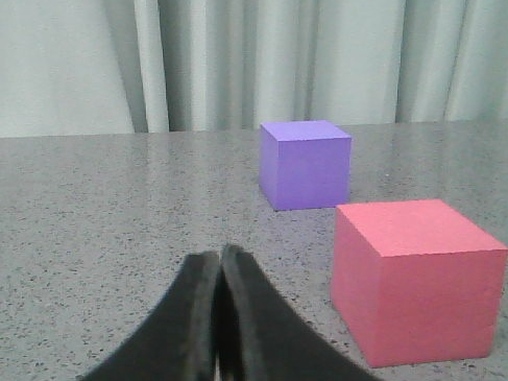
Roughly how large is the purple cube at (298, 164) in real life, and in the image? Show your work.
True size ≈ 7.7 cm
Edge pixels: (260, 164), (348, 164)
Size in the image = 348 − 260 = 88 px
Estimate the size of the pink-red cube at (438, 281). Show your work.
True size ≈ 8.7 cm
Edge pixels: (330, 287), (503, 278)
Size in the image = √((503 − 330)² + (287 − 278)²) = 173 px
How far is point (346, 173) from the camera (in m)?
0.413
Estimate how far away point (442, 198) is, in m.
0.435
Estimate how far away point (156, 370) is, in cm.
7.0
